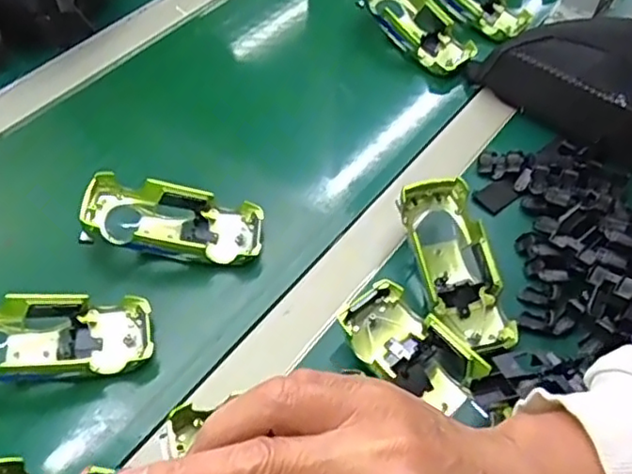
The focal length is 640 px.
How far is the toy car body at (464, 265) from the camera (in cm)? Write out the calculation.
Edges: (428, 180), (486, 353)
Real span ≈ 13.5 cm
Apparent span = √((486 − 428)² + (353 − 180)²) = 182 px
Distance from the camera = focal length × real span / apparent span = 640 × 13.5 / 182 = 47.5 cm
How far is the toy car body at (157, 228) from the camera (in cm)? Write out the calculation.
Edges: (81, 204), (262, 237)
Real span ≈ 14.1 cm
Apparent span = √((262 − 81)² + (237 − 204)²) = 184 px
Distance from the camera = focal length × real span / apparent span = 640 × 14.1 / 184 = 49.0 cm
